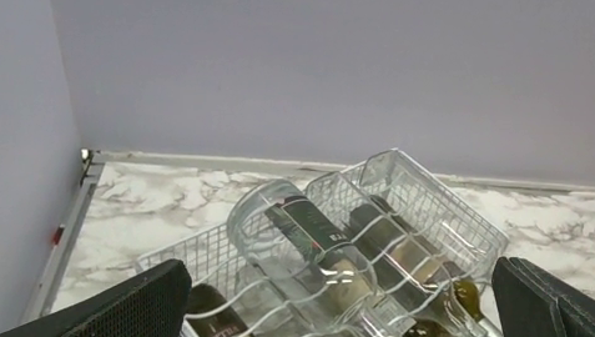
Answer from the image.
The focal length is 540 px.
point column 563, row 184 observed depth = 96.1 centimetres
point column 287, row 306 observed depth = 54.4 centimetres
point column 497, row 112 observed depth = 86.7 centimetres
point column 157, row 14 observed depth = 76.7 centimetres
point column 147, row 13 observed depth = 76.8 centimetres
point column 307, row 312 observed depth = 52.9 centimetres
